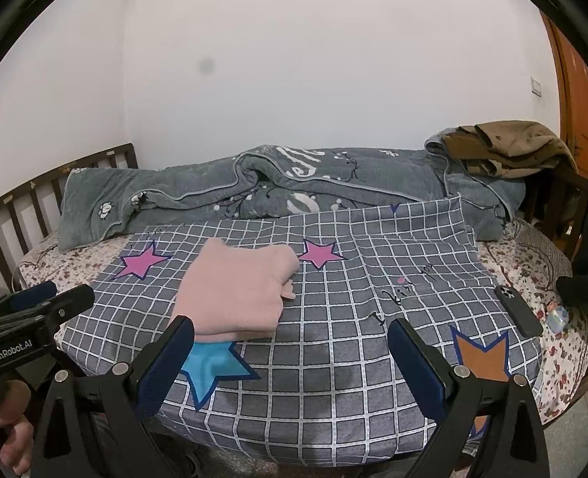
What distance is the surface at (141, 95) from the camera at, in cm? Number only.
96.2
Work out how far the surface at (143, 124) is from the camera's viewpoint. (Unit: cm) Number only.
104.7
how far is the surface at (141, 95) from the surface at (406, 256) in real life
(Unit: cm) Number only.
146.5
Tell me which of the surface at (165, 138) and the surface at (227, 228) sits nearer to the lens.
surface at (227, 228)
What's the z-distance of the surface at (173, 163) from the camera, in cm? Number only.
114.8
